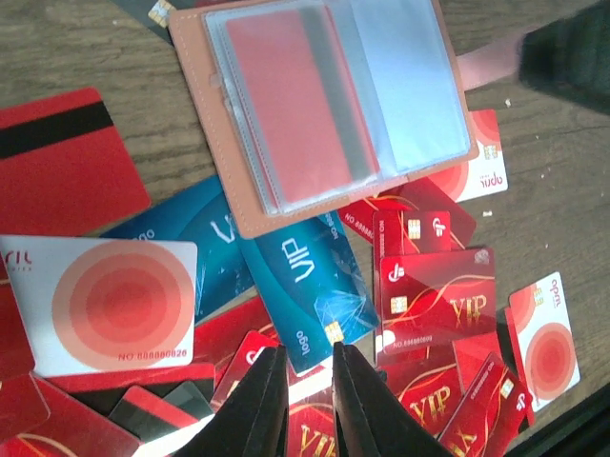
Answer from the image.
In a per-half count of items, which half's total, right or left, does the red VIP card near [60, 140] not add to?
right

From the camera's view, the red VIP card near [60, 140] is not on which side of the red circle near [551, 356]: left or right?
right

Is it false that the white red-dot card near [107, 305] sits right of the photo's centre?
yes

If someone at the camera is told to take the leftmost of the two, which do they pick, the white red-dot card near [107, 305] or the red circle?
the white red-dot card

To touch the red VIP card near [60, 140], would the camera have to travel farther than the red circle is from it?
no

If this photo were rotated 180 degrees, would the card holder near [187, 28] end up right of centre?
yes

